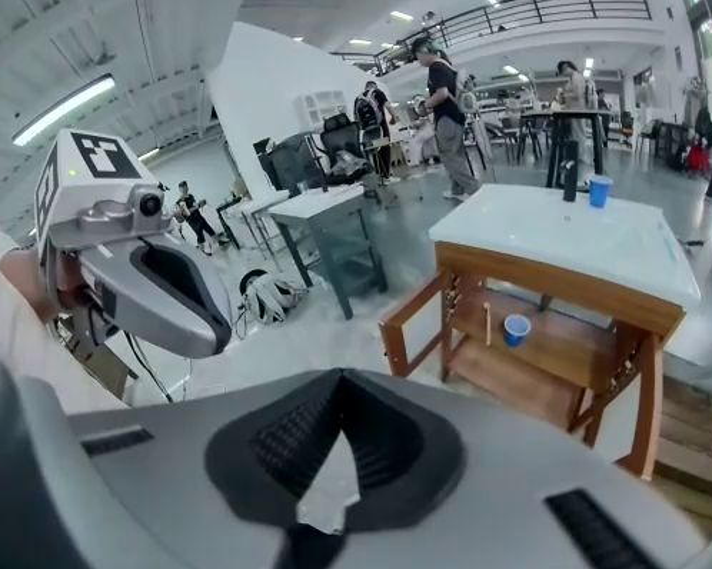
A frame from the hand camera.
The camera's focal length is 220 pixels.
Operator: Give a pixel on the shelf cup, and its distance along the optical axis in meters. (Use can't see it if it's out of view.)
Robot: 515,326, 0.56 m
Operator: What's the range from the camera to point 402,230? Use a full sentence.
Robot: The estimated depth of point 402,230 from the camera is 1.90 m.
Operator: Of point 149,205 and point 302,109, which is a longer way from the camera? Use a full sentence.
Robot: Of point 149,205 and point 302,109, the more distant from the viewpoint is point 302,109.
